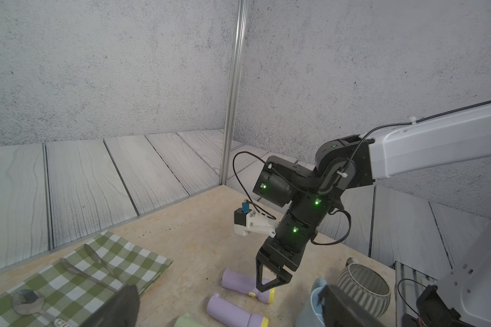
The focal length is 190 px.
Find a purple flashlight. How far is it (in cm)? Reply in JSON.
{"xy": [243, 281], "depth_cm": 44.7}
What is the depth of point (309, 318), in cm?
34.4
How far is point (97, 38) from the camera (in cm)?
43.9
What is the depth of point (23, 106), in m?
0.387
